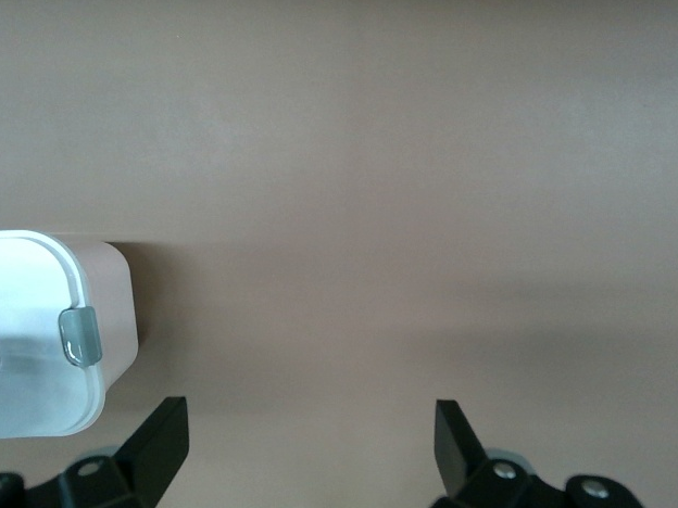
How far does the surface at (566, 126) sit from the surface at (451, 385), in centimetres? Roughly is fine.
around 39 centimetres
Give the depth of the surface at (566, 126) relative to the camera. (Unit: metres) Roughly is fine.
around 0.54 metres
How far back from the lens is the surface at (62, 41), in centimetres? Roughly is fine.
around 56 centimetres
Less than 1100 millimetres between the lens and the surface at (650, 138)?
yes
